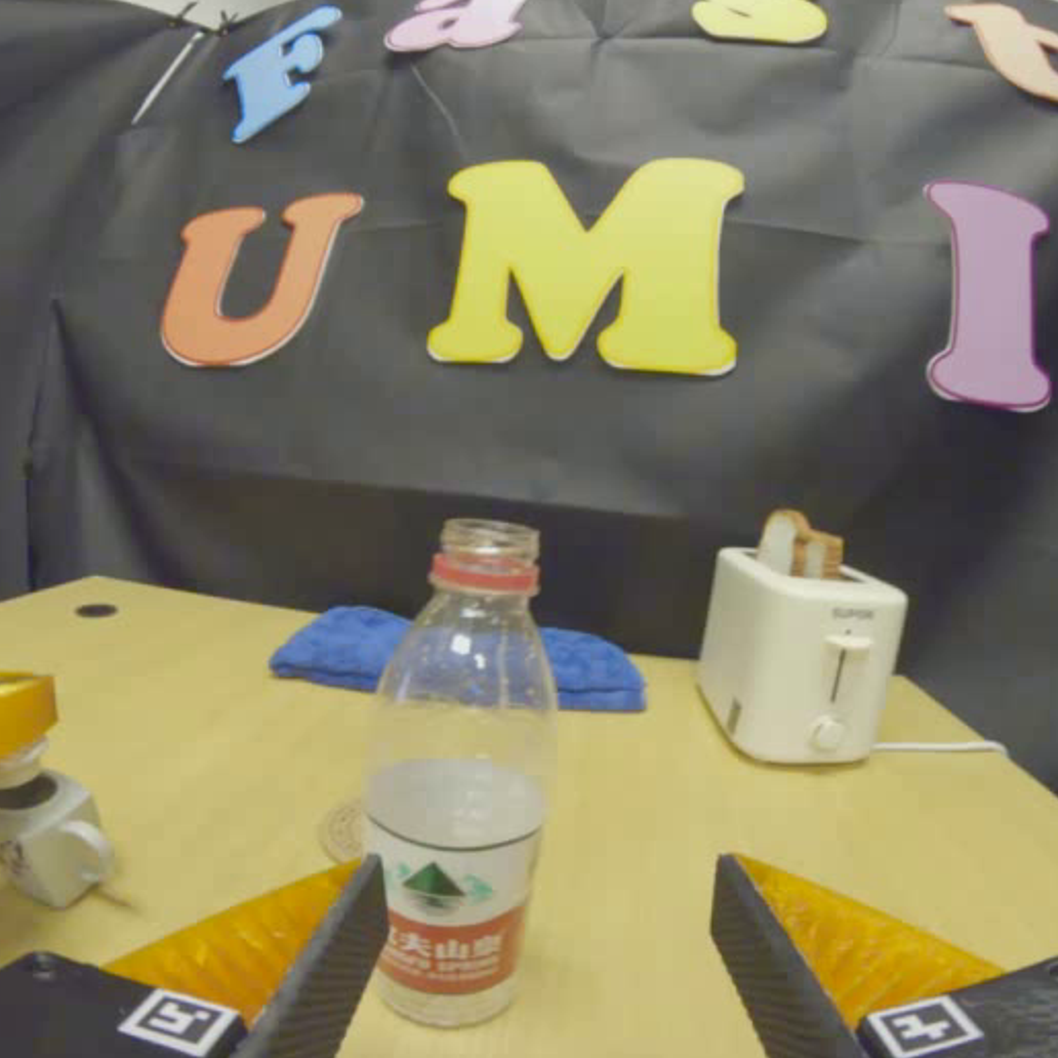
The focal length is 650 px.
Query: How broad is the bottle? No need to be exact. Tell me briefly.
Result: About 5 centimetres, judging by the image.
Query: Looking at this photo, what's the depth of the towel? No need to be exact. Answer in a sentence.
Result: The depth is 58 centimetres.
Query: Distance, the bottle seen at x=462, y=692 to the towel seen at x=343, y=646? No need to be exact. Tell me briefly.
Result: Around 43 centimetres, point to point.
